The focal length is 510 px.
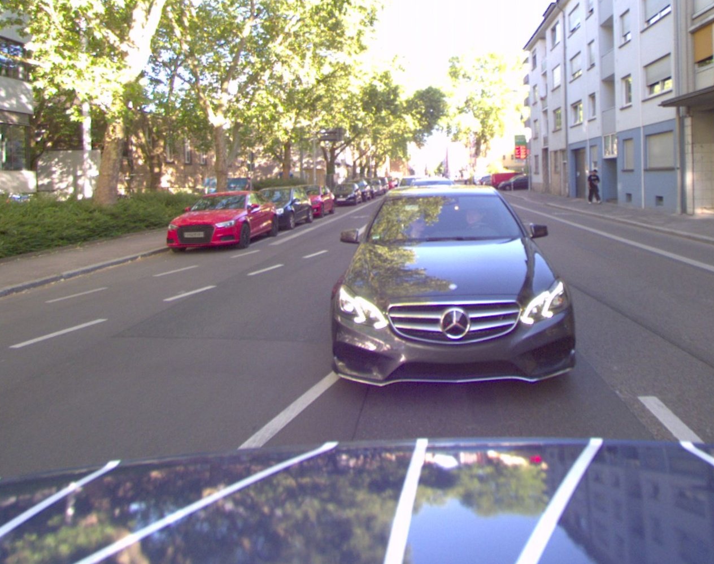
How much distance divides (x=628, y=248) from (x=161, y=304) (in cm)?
953

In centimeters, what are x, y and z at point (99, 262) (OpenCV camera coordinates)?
(-551, -55, 1226)

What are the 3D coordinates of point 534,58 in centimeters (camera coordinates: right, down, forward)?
(1481, -1828, 3852)

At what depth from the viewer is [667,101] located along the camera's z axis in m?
16.4

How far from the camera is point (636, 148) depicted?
64.1 feet

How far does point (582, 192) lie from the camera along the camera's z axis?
29.0m

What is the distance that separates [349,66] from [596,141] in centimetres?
1515

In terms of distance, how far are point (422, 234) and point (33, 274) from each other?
8648mm

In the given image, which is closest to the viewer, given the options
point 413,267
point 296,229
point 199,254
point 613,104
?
point 413,267

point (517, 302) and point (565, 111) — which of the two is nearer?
point (517, 302)

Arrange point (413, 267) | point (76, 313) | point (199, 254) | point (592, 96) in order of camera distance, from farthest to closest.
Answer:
1. point (592, 96)
2. point (199, 254)
3. point (76, 313)
4. point (413, 267)

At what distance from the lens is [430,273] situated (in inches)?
163

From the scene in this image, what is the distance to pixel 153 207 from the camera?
62.2ft

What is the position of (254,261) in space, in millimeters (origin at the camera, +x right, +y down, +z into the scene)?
(-2121, -509, 11652)

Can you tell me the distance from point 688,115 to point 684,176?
2089mm

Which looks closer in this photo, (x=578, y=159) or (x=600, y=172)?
(x=600, y=172)

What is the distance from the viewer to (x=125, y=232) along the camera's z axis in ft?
51.1

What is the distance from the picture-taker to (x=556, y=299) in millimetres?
3789

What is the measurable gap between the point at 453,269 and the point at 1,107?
30.8 meters

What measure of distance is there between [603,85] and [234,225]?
2028 cm

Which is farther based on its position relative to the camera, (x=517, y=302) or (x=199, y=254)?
(x=199, y=254)

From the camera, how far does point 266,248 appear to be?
1386 cm

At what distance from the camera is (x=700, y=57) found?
46.3ft
